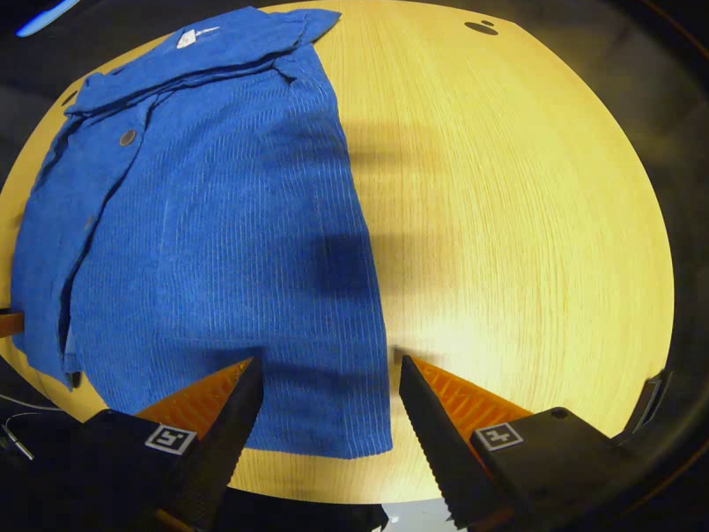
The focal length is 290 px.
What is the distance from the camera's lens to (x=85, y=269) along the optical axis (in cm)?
15.6

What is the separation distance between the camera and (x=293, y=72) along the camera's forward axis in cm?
19.2

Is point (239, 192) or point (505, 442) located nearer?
point (505, 442)

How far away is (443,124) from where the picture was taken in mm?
193

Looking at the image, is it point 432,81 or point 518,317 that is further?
point 432,81

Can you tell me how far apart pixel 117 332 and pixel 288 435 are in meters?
0.149

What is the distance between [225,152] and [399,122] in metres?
0.136

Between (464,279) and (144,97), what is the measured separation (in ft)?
1.216

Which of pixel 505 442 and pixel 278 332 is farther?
pixel 278 332

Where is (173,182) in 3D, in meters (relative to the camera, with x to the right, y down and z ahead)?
(-0.136, -0.072, 0.174)

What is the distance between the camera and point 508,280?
16.6 cm

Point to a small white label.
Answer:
(192,37)

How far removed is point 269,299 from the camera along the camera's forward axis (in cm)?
15.8

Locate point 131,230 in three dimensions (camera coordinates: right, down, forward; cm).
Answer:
(-17.0, -3.1, 16.6)

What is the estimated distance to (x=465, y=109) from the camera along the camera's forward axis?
19.8 cm

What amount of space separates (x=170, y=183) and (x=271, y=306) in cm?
13.6

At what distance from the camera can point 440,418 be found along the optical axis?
9.2cm

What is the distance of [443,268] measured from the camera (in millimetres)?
169
